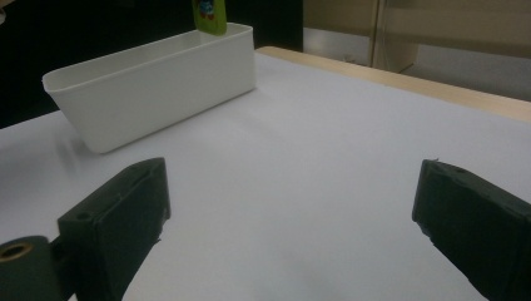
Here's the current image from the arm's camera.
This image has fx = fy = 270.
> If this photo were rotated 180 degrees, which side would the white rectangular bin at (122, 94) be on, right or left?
Right.
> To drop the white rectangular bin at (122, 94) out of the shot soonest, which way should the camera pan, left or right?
Right.
